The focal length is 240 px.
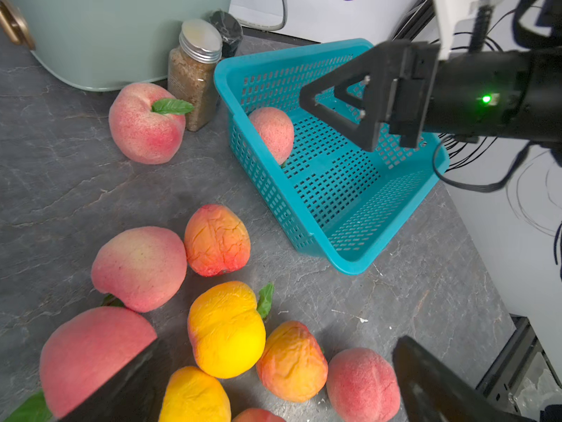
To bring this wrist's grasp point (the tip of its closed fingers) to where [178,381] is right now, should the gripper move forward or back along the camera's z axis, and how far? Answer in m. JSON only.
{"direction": "forward", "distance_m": 0.096}

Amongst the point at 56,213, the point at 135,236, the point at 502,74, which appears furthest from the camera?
the point at 56,213

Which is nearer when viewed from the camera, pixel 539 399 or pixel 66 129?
pixel 66 129

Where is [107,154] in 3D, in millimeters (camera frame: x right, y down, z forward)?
(-201, -61, 274)

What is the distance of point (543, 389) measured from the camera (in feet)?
1.577

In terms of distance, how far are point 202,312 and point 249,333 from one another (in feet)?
0.151

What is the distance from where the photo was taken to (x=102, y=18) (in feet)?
0.729

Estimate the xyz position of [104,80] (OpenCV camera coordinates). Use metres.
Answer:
(-0.201, -0.139, 0.271)

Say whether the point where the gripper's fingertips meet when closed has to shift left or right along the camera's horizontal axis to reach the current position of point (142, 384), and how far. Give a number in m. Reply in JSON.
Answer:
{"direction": "left", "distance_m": 0.045}

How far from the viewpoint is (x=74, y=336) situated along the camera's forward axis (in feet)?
0.544

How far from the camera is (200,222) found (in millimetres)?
240

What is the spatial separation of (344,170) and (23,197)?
1.417ft

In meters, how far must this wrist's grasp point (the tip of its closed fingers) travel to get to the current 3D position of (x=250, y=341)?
0.130

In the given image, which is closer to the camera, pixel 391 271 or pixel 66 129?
pixel 66 129

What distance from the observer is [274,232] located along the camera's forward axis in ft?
1.105

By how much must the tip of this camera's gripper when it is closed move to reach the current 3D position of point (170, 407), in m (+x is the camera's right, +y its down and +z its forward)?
(-0.083, 0.086, 0.080)

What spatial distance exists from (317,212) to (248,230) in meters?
0.121

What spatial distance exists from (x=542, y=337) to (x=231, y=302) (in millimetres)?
744

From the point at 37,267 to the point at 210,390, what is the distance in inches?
7.49

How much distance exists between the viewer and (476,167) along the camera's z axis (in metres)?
0.581

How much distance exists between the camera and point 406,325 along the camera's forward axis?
0.387m

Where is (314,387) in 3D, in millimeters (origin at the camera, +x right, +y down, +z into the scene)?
(33, 162, 230)

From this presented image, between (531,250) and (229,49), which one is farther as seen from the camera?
(531,250)

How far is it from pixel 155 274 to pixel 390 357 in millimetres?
350

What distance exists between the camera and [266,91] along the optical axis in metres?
0.331

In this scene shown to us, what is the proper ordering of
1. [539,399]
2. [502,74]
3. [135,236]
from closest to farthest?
[502,74]
[135,236]
[539,399]

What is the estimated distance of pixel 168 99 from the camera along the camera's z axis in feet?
0.836
